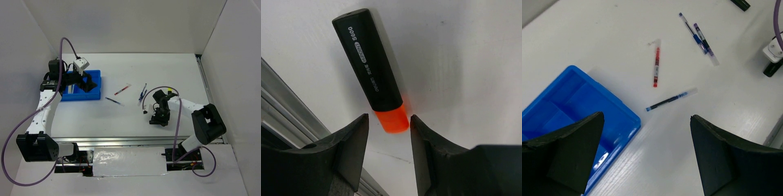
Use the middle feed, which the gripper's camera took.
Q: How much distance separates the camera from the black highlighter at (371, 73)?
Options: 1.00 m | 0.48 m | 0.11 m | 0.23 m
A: 0.11 m
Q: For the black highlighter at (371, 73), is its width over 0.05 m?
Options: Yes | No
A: No
